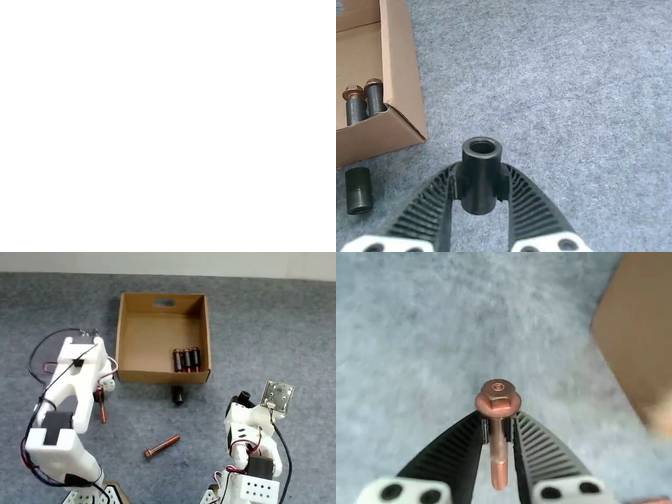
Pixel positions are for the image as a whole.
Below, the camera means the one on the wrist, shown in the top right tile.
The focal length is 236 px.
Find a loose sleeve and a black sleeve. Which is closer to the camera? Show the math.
Loose sleeve: pixel (358, 189), depth ≈ 19.4 cm
Black sleeve: pixel (480, 174), depth ≈ 11.1 cm
Compare the depths: 11.1 < 19.4
Closer: black sleeve
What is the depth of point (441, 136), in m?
0.23
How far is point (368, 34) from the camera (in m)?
0.31
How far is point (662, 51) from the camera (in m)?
0.25
